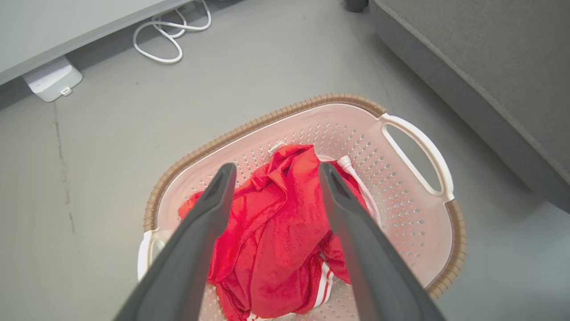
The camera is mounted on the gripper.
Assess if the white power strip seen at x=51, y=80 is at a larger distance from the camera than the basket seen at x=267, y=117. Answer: Yes.
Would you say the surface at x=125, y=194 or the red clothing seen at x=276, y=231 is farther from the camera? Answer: surface at x=125, y=194
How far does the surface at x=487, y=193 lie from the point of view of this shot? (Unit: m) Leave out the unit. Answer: 0.377
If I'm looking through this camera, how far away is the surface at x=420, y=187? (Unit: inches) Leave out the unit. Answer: 9.6
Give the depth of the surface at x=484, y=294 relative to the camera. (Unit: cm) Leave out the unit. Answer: 31.8
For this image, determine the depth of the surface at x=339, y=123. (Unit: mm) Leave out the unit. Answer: 298
